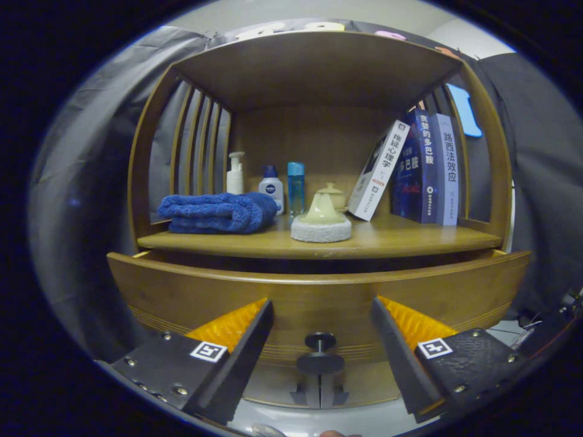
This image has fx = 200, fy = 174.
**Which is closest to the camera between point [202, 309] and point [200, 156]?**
Point [202, 309]

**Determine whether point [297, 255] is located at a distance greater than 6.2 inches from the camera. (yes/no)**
Yes

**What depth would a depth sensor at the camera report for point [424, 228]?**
10.5 inches

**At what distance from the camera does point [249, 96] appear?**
17.1 inches

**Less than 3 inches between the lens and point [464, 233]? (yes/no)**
No

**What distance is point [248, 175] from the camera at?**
22.1 inches

